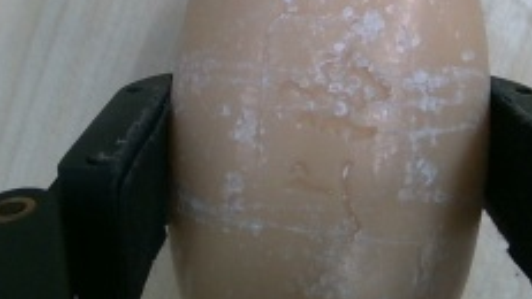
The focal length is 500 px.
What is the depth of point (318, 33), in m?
0.07
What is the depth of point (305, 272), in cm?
7.2
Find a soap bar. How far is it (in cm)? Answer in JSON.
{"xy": [330, 113], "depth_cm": 7.3}
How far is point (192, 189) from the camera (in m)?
0.08
